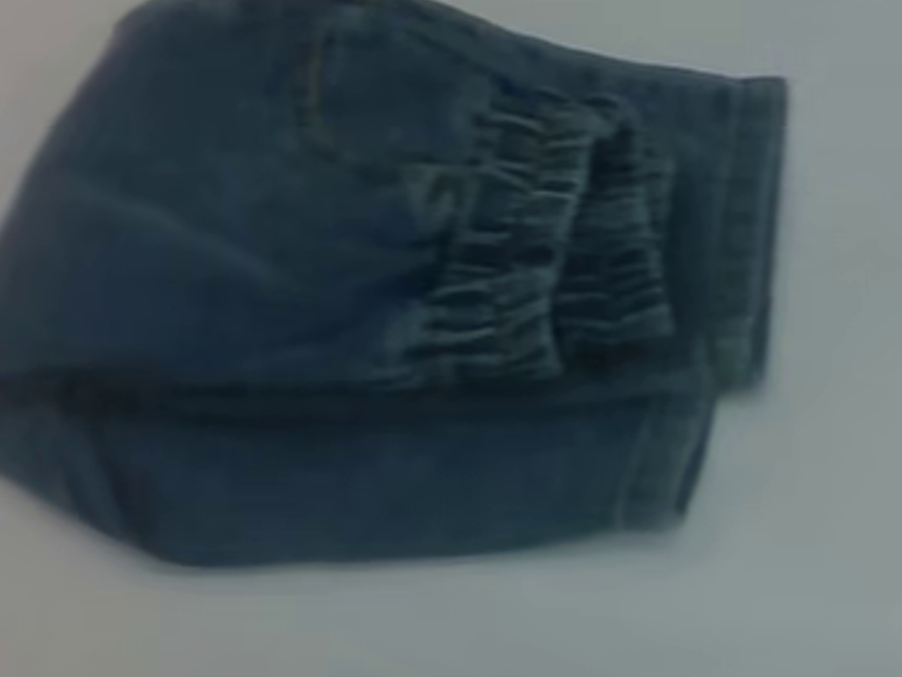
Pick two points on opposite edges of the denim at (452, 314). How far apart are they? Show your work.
True size ~ 26.7 cm
Edge pixels: (14, 206), (744, 386)
Size in the image = sqrt((744 - 14)**2 + (386 - 206)**2) = 752 px
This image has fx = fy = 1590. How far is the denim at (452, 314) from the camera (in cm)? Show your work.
Distance = focal length * true size / size in the image = 1590 * 26.7 / 752 = 56.5 cm
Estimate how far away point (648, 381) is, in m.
0.558
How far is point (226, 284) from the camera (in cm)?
55.1
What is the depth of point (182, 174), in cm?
57.6
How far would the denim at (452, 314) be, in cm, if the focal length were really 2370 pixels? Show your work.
Distance = focal length * true size / size in the image = 2370 * 26.7 / 752 = 84.1 cm
